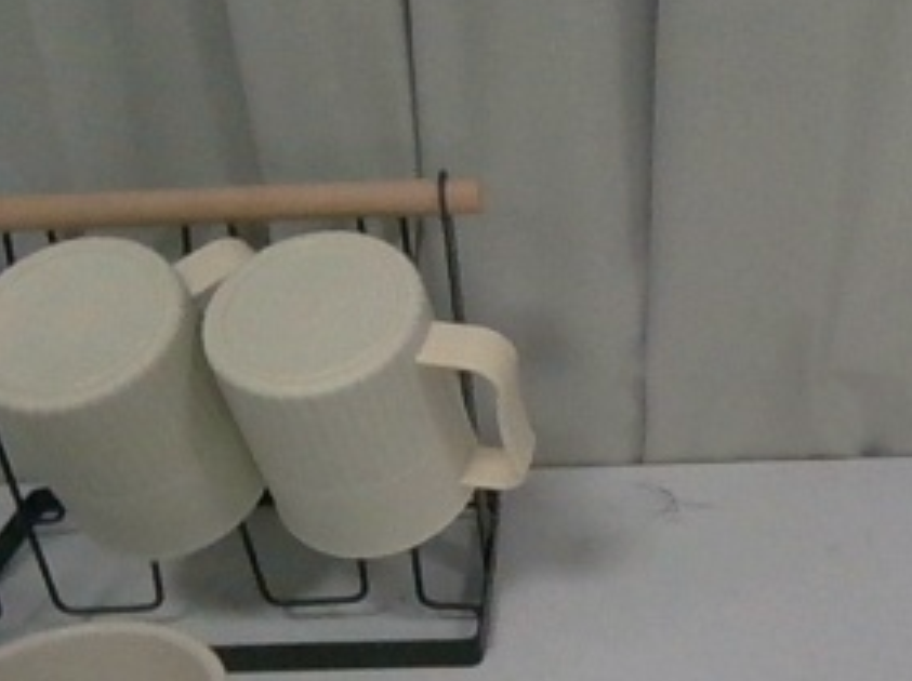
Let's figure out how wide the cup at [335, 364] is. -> About 8.8 cm across.
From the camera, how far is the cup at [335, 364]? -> The cup at [335, 364] sits about 41.5 cm away.
